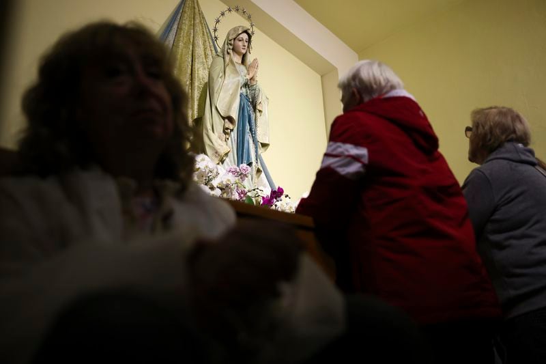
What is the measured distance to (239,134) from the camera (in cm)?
266

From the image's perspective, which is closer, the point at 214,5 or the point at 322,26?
the point at 214,5

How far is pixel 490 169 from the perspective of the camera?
1368mm

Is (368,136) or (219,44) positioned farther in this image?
(219,44)

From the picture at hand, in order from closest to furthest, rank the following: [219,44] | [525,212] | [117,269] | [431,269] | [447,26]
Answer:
[117,269] → [431,269] → [525,212] → [219,44] → [447,26]

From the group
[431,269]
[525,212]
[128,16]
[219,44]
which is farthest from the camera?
[219,44]

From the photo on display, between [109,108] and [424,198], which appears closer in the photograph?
[109,108]

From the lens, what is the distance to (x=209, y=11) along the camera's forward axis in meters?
3.41

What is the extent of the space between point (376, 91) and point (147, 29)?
716mm

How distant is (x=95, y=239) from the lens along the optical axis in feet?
1.35

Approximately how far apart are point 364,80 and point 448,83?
2.84m

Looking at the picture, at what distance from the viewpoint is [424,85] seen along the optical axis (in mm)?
3887

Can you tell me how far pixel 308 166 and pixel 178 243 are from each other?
3.47m

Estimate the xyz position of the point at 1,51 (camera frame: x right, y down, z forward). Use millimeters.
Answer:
(-227, -109, 358)

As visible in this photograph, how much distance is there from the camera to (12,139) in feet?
2.35

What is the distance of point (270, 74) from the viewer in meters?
3.82

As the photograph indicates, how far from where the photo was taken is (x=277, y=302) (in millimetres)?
407

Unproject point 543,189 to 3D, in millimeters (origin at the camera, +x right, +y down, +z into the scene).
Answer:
(841, 23, 1331)

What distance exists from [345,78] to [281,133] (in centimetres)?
239

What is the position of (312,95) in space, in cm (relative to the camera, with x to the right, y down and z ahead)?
(39, -85, 425)

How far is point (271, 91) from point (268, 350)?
350cm

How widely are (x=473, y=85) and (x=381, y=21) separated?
120cm

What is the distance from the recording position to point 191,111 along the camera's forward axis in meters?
2.57
